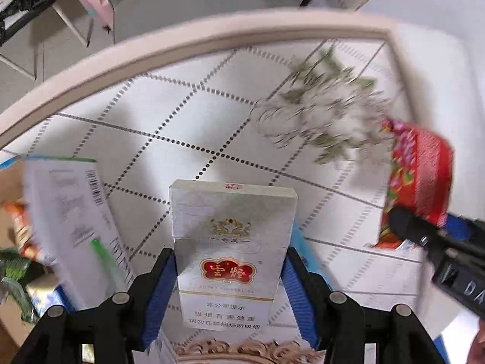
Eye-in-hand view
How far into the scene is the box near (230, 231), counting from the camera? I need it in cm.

10.3 cm, roughly.

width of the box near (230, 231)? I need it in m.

About 0.053 m.

